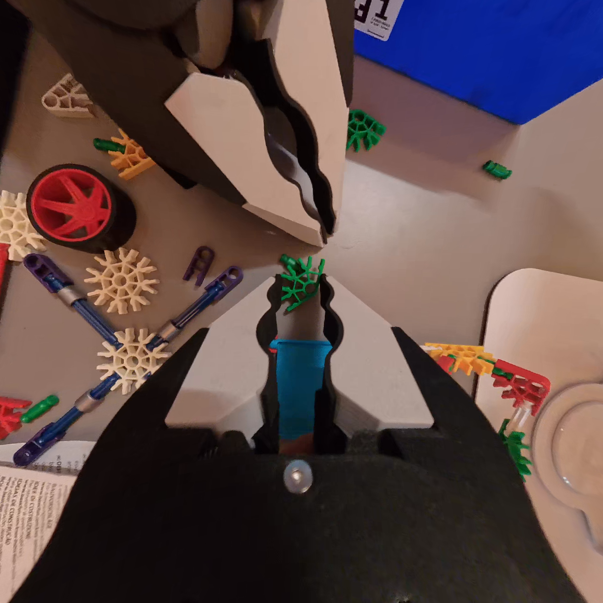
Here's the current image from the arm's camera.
Q: Could you estimate how far the green fan-shaped plastic connector at pixel (301,284) is from the camera in m?
A: roughly 0.150 metres
Q: Could you estimate how far point (387,234) is from the camera in m?
A: roughly 0.167 metres
Q: Could you estimate how far point (15,193) is from the camera in m?
A: roughly 0.143 metres
Q: Could you estimate how far point (374,84) is from the camera in m?
A: roughly 0.166 metres
Q: Could you estimate how far point (569,366) is from the camera in m?
A: roughly 0.177 metres
Q: Could you estimate how far point (341,348) is from the camera in m?
A: roughly 0.085 metres
